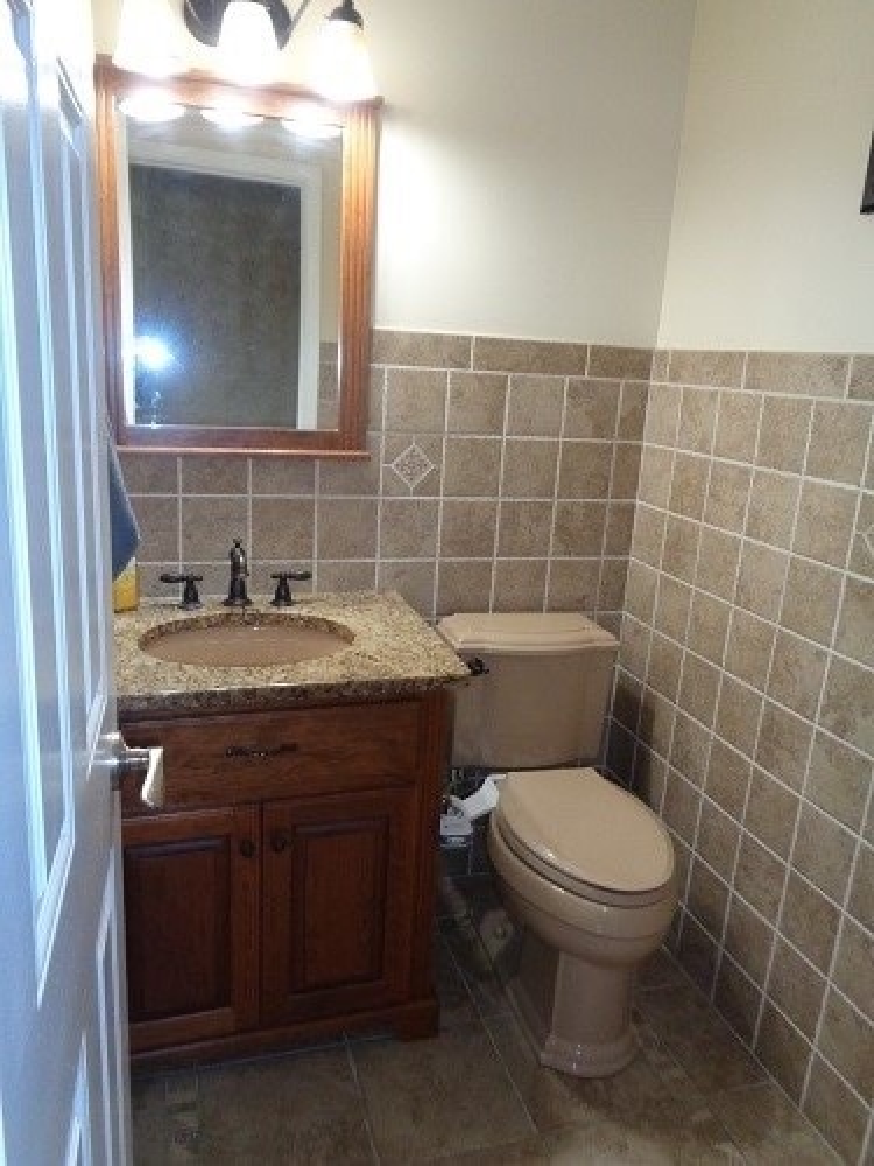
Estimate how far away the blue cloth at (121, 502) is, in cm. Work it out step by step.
Edges: (111, 436), (115, 579)
Physical size ≈ 22.1 cm
Size in pixels = sqrt((115 - 111)^2 + (579 - 436)^2) = 143 px
Focal length ≈ 830 px
Distance from the camera = focal length * physical size / size in pixels = 830 * 22.1 / 143 = 128.3 cm
